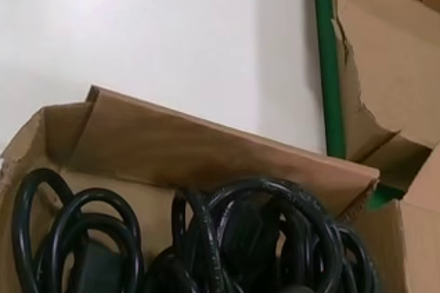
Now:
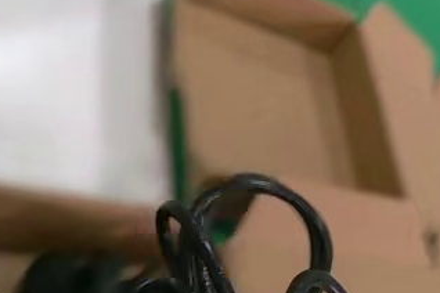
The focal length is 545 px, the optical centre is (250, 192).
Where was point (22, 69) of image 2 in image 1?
[187, 14]
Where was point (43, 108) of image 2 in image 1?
[207, 54]
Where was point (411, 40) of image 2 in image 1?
out of view
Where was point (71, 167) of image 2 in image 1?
[234, 115]
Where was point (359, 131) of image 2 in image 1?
out of view
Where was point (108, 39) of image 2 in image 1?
out of view
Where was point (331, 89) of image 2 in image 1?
out of view
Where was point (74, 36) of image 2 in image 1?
out of view
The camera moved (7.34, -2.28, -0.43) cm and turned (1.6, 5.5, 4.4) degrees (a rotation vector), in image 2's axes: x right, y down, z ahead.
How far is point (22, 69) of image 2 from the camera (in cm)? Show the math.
Match in image 1: (187, 14)
Lens distortion: small
Corrected for the turn = (187, 14) rotated by (-1.6, -5.5, -4.4) degrees = (121, 35)
Disparity in x = 121 − 22 = 99 px
Pixels from centre = 121 − 250 = -129 px
Depth = (focal length × move right − pixels from centre × move ahead) ÷ disparity = (545 × 7.34 − (-129) × (-0.43)) ÷ 99 = (4000.3 − 55.47) ÷ 99 = 3944.83 ÷ 99 = 39.8 cm
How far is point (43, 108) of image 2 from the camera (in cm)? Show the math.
Match in image 1: (207, 54)
Lens distortion: small
Corrected for the turn = (207, 54) rotated by (-1.6, -5.5, -4.4) degrees = (144, 74)
Disparity in x = 144 − 43 = 101 px
Pixels from centre = 144 − 250 = -106 px
Depth = (focal length × move right − pixels from centre × move ahead) ÷ disparity = (545 × 7.34 − (-106) × (-0.43)) ÷ 101 = (4000.3 − 45.58) ÷ 101 = 3954.72 ÷ 101 = 39.2 cm
